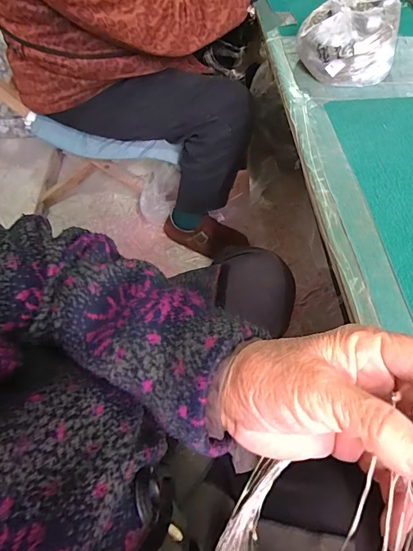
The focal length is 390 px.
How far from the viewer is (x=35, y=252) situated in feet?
0.953

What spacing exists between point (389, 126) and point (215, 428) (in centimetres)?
47.7

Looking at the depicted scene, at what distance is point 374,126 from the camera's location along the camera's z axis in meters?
0.509

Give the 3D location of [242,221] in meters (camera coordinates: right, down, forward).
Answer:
(0.112, -0.168, 1.154)

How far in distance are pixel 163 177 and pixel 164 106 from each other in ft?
1.336

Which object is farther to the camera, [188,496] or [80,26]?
[80,26]

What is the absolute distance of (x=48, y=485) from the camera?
0.211 meters

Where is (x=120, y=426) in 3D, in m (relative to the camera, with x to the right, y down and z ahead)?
(-0.046, 0.081, 0.249)

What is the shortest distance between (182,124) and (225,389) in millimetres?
678

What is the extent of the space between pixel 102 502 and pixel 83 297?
0.395 ft

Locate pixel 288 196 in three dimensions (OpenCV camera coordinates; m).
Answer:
(0.252, -0.244, 1.139)

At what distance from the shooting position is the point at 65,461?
223 millimetres

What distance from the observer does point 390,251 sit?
16.27 inches

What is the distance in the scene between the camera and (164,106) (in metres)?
0.762

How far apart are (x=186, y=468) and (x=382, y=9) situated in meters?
0.643

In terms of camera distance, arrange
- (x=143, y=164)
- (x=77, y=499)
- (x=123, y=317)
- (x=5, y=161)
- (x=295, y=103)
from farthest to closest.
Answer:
(x=5, y=161) → (x=143, y=164) → (x=295, y=103) → (x=123, y=317) → (x=77, y=499)

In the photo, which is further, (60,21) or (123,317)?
(60,21)

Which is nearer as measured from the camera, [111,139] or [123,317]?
[123,317]

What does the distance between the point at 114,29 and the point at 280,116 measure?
71.9cm

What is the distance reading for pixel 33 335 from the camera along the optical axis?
0.945 feet

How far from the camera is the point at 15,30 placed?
2.235 ft

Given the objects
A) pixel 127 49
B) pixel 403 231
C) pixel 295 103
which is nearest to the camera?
pixel 403 231

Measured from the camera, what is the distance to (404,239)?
0.418 meters
